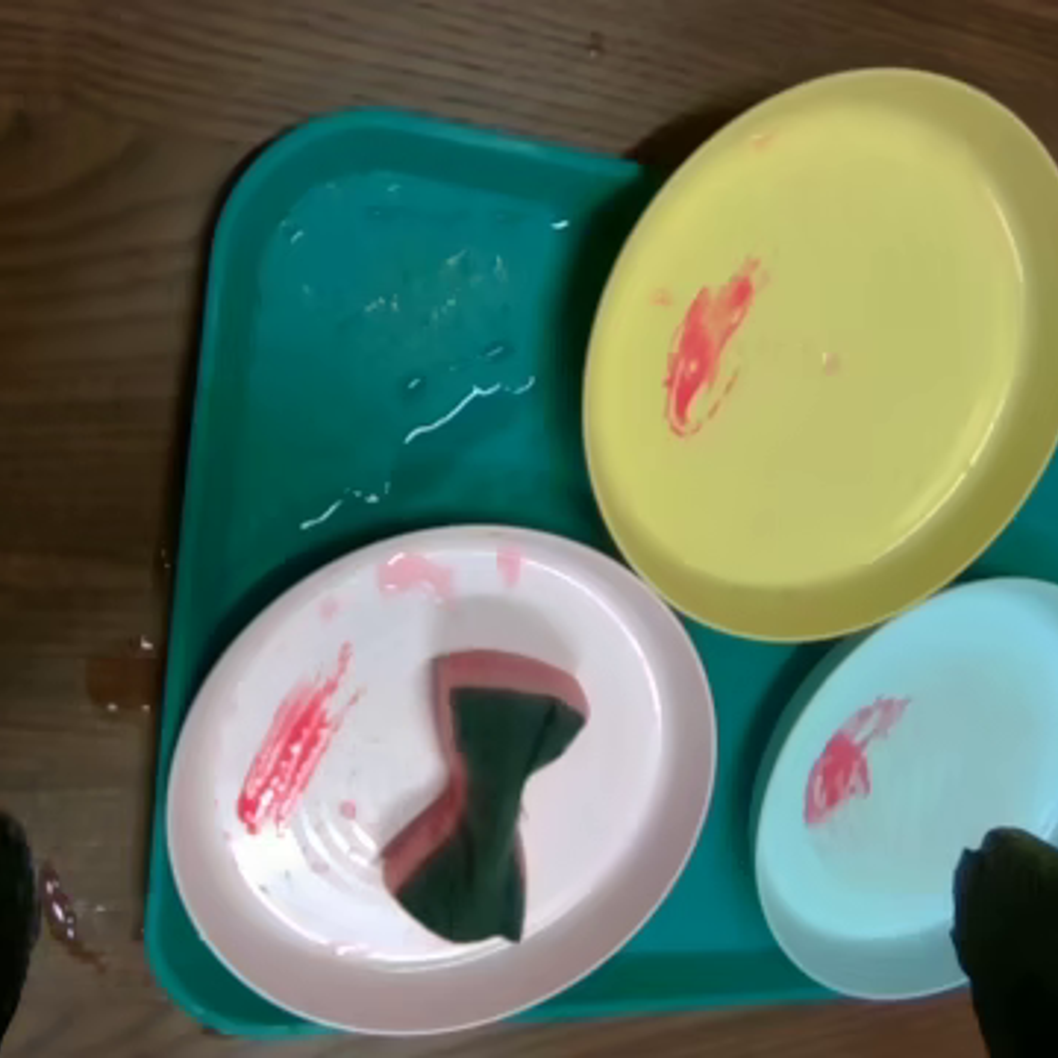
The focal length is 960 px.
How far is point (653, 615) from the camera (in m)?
0.327
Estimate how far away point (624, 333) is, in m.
0.297
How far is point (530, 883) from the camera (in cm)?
35.5
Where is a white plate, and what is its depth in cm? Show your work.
Position in the image: (442, 592)
Endpoints: (171, 780), (712, 780)
Size in the image = 712 - 171 = 541 px
True size: about 18.7 cm
Depth = focal length * true size / size in the image = 960 * 18.7 / 541 = 33.2 cm
